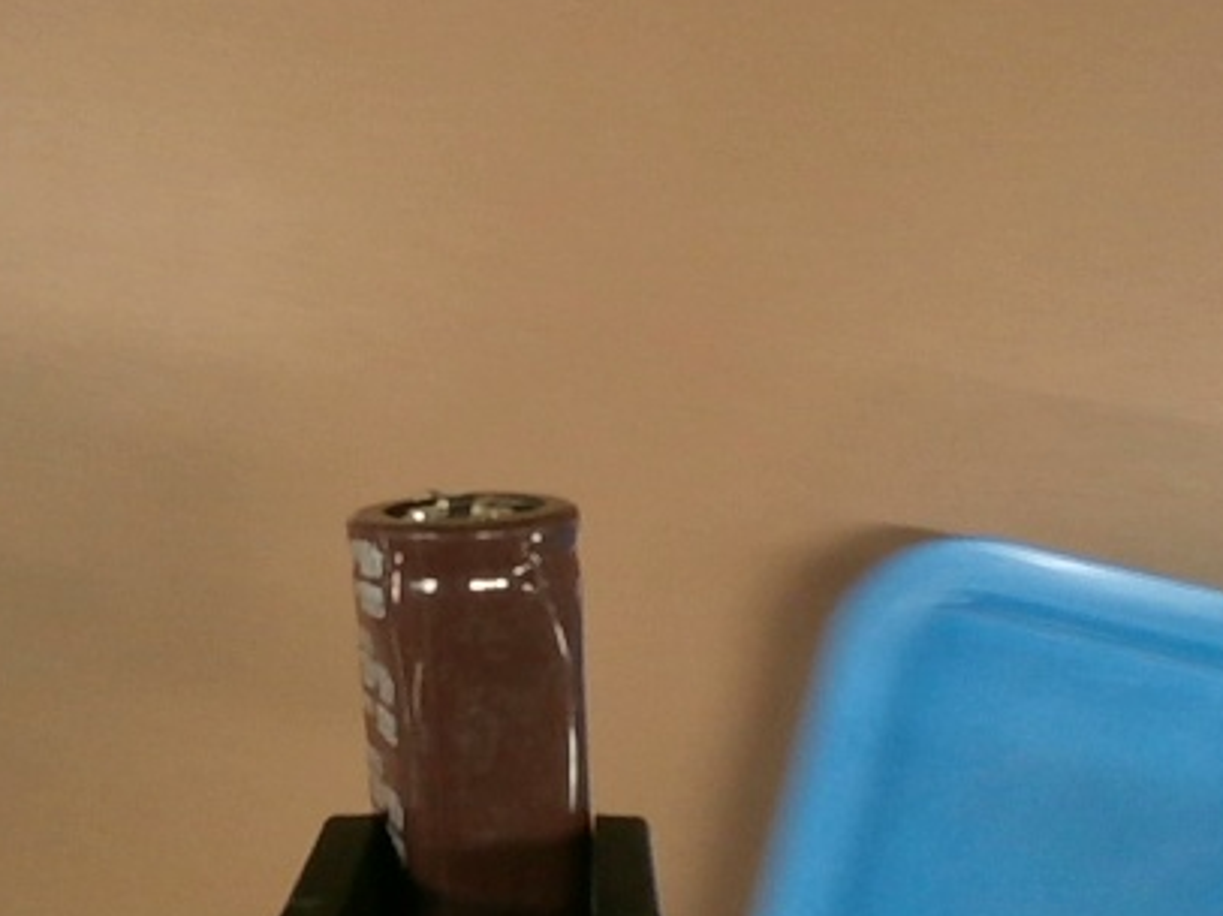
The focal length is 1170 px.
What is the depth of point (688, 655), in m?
0.34
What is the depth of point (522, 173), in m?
0.34
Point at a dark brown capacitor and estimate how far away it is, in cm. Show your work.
Position in the image: (468, 577)
Edges: (368, 751), (582, 741)
Size in pixels = sqrt((582 - 368)^2 + (751 - 741)^2) = 214 px
Actual size: about 2.6 cm
Distance from the camera = focal length * actual size / size in pixels = 1170 * 2.6 / 214 = 14.2 cm
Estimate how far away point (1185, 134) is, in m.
0.32
